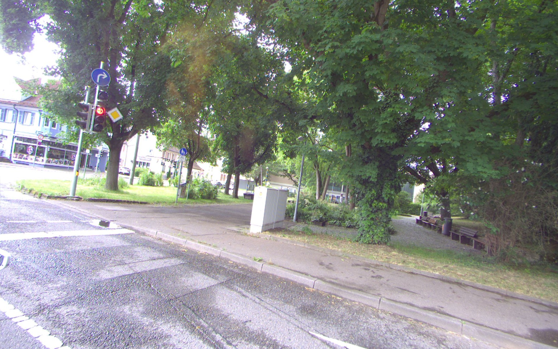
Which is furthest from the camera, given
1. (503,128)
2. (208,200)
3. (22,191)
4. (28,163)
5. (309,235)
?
(28,163)

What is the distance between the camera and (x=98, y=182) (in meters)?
19.6

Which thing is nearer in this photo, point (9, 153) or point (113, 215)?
point (113, 215)

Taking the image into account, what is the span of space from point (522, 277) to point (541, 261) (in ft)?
10.1

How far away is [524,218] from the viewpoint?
7.21 m

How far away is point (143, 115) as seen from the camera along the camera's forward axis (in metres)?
14.4

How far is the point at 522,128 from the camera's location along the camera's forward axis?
7.00 metres

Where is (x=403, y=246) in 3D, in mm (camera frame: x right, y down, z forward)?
(4271, 2132, 9929)

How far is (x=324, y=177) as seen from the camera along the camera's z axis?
45.8m

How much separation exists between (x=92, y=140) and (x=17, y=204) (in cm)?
920

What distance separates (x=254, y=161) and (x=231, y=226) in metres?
18.0

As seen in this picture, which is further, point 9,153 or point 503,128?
point 9,153

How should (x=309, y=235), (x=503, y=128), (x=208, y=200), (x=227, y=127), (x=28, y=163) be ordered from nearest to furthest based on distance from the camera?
(x=503, y=128) < (x=309, y=235) < (x=208, y=200) < (x=227, y=127) < (x=28, y=163)

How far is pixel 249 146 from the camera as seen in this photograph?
88.2 ft

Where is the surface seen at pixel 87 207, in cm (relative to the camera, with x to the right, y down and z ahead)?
(-635, 79, 942)

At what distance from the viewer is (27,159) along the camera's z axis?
36.4m

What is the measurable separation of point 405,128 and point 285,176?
5670 centimetres

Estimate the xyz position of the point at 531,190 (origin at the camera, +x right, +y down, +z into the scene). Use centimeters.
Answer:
(648, 20, 740)

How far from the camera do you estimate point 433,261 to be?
763 cm

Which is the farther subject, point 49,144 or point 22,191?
point 49,144

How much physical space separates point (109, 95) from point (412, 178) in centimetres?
2857

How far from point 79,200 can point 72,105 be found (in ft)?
22.0

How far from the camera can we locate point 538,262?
8880mm
